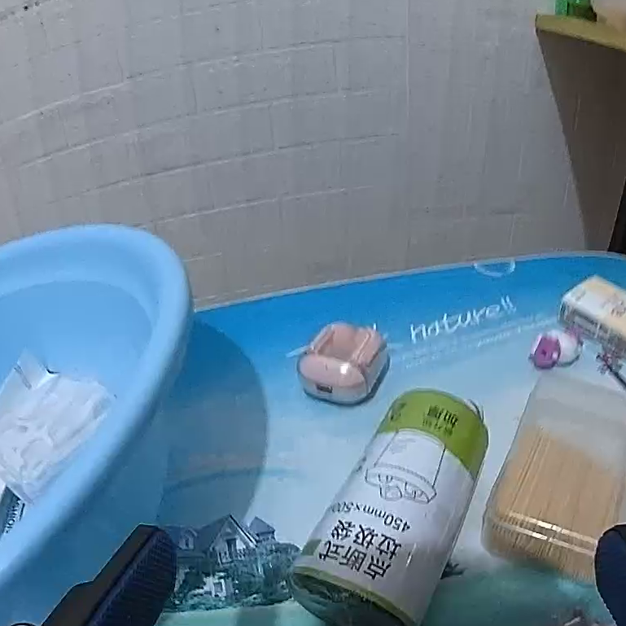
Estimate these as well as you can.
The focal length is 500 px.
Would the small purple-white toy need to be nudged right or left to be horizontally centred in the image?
left
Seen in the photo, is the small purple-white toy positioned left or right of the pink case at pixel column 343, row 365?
right
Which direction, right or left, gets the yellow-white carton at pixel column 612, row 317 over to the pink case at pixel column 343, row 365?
left
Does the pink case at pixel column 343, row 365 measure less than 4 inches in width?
yes
